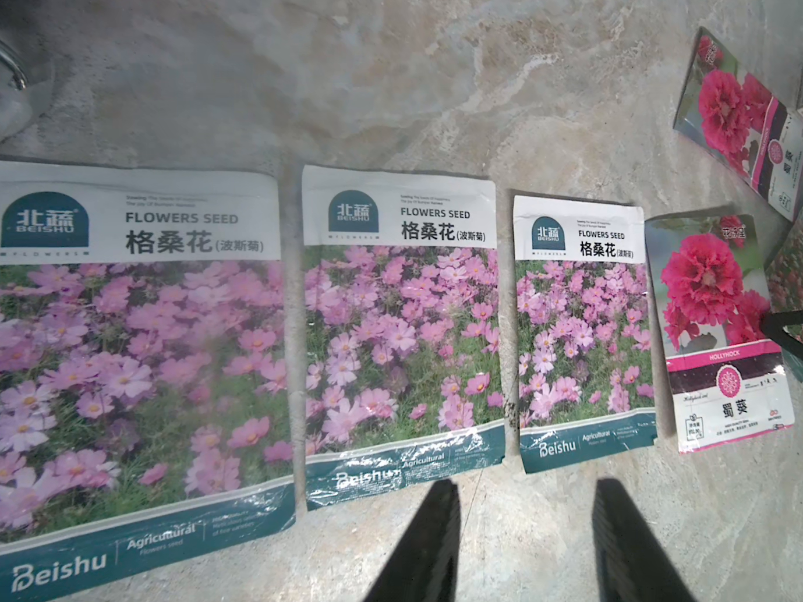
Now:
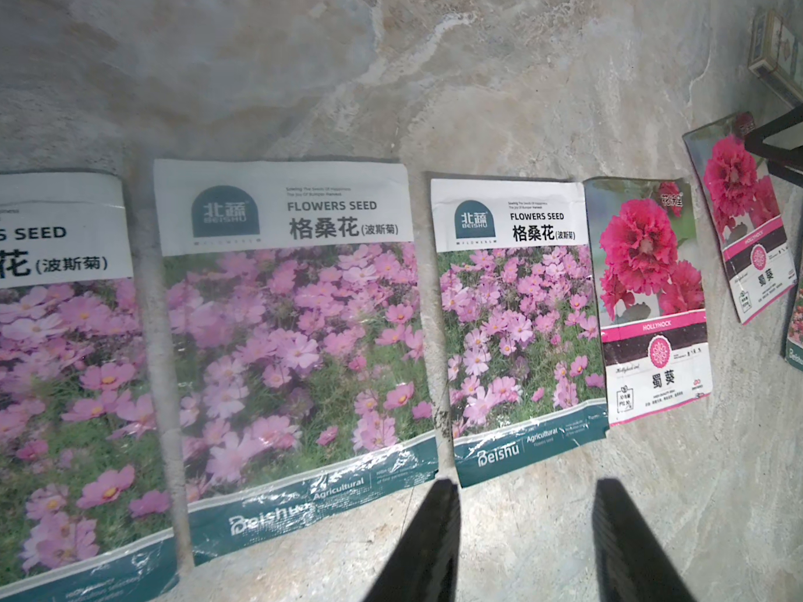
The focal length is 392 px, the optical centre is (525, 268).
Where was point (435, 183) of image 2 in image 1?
[517, 199]
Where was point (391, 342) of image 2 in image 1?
[474, 335]
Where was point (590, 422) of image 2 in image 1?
[639, 429]
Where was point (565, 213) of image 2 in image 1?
[626, 234]
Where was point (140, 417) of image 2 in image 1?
[276, 377]
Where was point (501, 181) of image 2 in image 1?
[572, 201]
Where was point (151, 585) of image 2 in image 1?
[274, 522]
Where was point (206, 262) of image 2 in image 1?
[336, 252]
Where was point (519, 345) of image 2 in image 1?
[580, 349]
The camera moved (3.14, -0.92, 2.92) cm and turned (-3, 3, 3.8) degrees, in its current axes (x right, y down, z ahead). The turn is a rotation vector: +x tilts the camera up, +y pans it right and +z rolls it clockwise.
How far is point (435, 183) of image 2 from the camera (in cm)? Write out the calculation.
In image 1: (517, 199)
Lens distortion: small
With the camera's turn undone = (517, 199) rotated by (3, -3, -3.8) degrees = (491, 179)
Parallax in x = 491 - 435 = 56 px
Pixels from centre = 491 - 525 = -34 px
Depth = (focal length × move right - pixels from centre × move ahead) / parallax = (392 × 3.14 - (-34) × 2.92) / 56 = (1230.88 - (-99.28)) / 56 = 1330.16 / 56 = 23.8 cm
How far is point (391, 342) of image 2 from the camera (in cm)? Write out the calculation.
In image 1: (474, 335)
Lens distortion: small
With the camera's turn undone = (474, 335) rotated by (3, -3, -3.8) degrees = (457, 318)
Parallax in x = 457 - 391 = 66 px
Pixels from centre = 457 - 525 = -68 px
Depth = (focal length × move right - pixels from centre × move ahead) / parallax = (392 × 3.14 - (-68) × 2.92) / 66 = (1230.88 - (-198.56)) / 66 = 1429.44 / 66 = 21.7 cm
